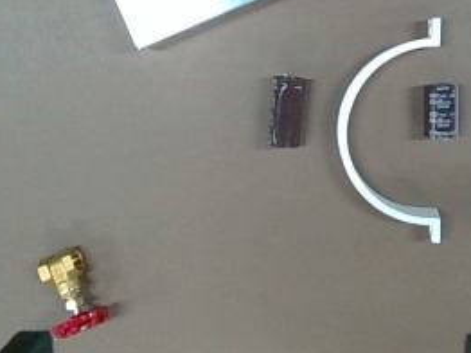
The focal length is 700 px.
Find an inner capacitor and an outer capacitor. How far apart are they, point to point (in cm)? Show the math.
Inner capacitor: at (441, 110), depth ≈ 60.6 cm
Outer capacitor: at (288, 110), depth ≈ 61.2 cm
Gap across the image ≈ 13.3 cm
Depth gap = 61.2 - 60.6 = 0.6 cm
Straight-line distance = √(gap across the image² + depth gap²) = √(13.3² + 0.6²) = 13.3 cm
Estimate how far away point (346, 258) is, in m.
0.649
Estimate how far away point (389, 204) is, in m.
0.625
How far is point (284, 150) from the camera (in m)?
0.639
